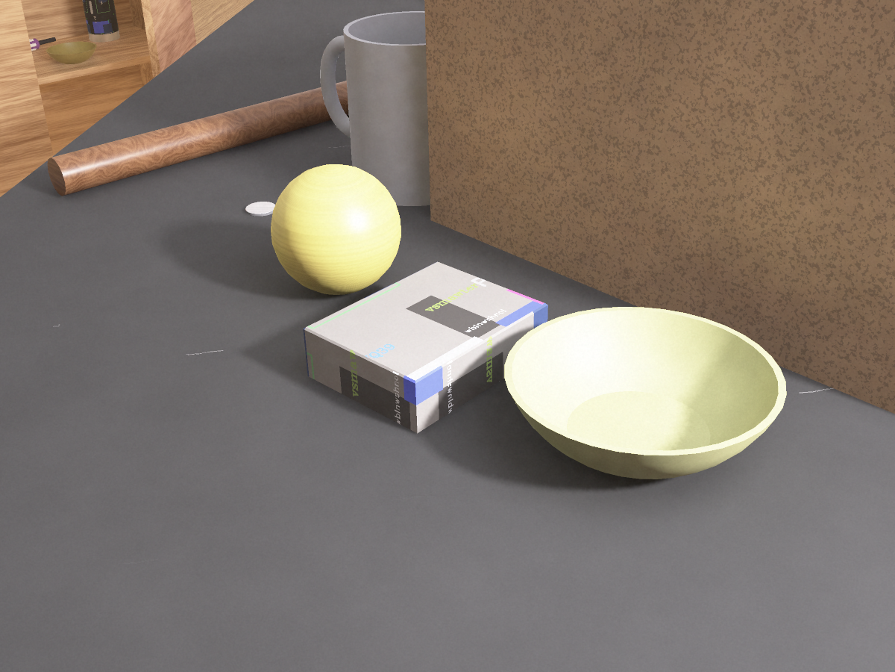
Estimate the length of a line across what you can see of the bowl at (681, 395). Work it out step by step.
Physical size ≈ 10.7 cm
Endpoints: (505, 380), (782, 405)
Size in pixels = √((782 − 505)² + (405 − 380)²) = 278 px
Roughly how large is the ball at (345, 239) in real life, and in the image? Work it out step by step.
Physical size ≈ 6.5 cm
Endpoints: (289, 183), (381, 275)
Size in pixels = √((381 − 289)² + (275 − 183)²) = 130 px
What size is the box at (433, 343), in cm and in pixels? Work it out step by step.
Physical size ≈ 9.9 cm
Endpoints: (338, 391), (527, 297)
Size in pixels = √((527 − 338)² + (391 − 297)²) = 211 px
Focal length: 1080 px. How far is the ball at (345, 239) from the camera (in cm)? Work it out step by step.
Depth = focal length × physical size ÷ size in pixels = 1080 × 6.5 ÷ 130 = 54.0 cm
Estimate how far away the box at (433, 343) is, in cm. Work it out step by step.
Depth = focal length × physical size ÷ size in pixels = 1080 × 9.9 ÷ 211 = 50.7 cm
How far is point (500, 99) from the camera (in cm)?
56.8
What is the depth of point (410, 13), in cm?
68.5
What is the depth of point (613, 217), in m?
0.540
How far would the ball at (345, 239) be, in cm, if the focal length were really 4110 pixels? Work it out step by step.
Depth = focal length × physical size ÷ size in pixels = 4110 × 6.5 ÷ 130 = 205.5 cm
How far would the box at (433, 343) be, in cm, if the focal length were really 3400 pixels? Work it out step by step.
Depth = focal length × physical size ÷ size in pixels = 3400 × 9.9 ÷ 211 = 159.5 cm
